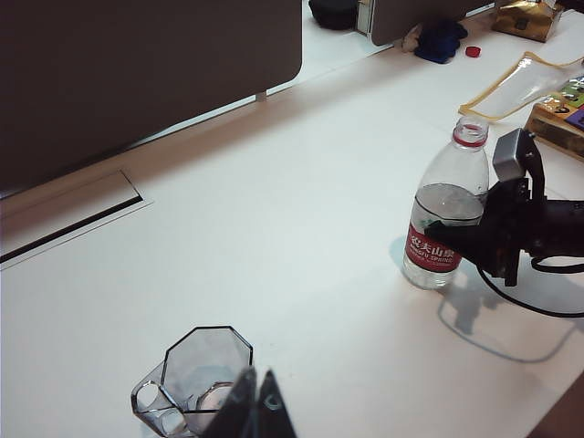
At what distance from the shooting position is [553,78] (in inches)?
35.85

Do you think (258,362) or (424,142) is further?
(424,142)

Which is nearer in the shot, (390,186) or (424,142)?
(390,186)

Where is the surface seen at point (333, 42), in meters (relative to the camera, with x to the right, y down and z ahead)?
(0.087, -0.459, 1.075)

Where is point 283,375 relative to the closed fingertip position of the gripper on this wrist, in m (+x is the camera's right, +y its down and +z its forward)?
(-0.009, 0.134, 0.365)

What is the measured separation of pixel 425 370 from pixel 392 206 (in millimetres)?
262

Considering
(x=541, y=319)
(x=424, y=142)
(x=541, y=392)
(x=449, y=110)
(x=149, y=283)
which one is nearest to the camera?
(x=541, y=392)

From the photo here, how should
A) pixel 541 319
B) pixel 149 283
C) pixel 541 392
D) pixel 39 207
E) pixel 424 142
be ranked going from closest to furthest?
pixel 541 392
pixel 541 319
pixel 149 283
pixel 39 207
pixel 424 142

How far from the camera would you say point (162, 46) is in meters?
0.660

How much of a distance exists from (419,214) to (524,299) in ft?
0.627

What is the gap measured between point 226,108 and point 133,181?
26.3 cm

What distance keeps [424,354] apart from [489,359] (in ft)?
0.234

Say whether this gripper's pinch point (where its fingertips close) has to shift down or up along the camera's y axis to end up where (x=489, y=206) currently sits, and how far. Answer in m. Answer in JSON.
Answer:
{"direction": "up", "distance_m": 0.052}

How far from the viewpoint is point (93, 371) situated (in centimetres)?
46.8

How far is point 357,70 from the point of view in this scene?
3.151 ft

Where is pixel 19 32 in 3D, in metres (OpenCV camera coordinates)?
(-0.362, -0.243, 0.534)

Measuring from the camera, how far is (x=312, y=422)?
425mm

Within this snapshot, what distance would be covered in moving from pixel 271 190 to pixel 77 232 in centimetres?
29.8

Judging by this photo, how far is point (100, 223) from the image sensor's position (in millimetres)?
633

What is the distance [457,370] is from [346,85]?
0.654m

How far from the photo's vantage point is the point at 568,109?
71.6cm

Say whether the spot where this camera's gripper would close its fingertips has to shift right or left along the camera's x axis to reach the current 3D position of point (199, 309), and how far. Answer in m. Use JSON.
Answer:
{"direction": "left", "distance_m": 0.117}

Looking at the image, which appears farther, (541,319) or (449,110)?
(449,110)

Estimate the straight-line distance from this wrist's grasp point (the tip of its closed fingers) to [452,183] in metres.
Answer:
0.369

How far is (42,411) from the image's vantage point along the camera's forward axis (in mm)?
438

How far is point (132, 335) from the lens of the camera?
1.637ft

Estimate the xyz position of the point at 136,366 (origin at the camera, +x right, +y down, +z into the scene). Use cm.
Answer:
(-18.5, 16.6, 47.1)
